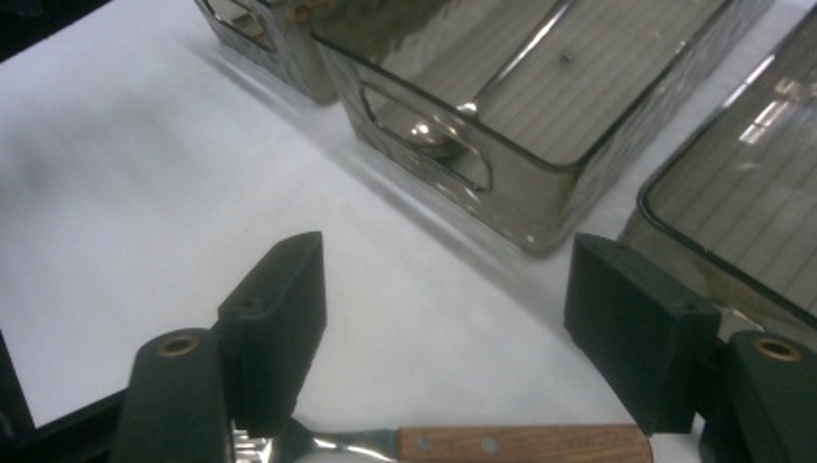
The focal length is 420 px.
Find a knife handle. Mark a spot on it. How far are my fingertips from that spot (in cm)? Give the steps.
Where the fingertips would meet: at (441, 256), depth ≈ 11.2 cm
Knife handle: at (613, 442), depth ≈ 16.1 cm
Ahead = object depth − fingertip depth = 16.1 − 11.2 = 4.9 cm
Right of the fingertips ≈ 7.1 cm
Down from the fingertips ≈ 7.5 cm
Straight-line distance = √(ahead² + right² + down²) = √(4.9² + 7.1² + 7.5²) = 11.4 cm
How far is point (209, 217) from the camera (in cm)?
26.3
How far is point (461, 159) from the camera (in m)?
0.245
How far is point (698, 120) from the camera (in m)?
0.237
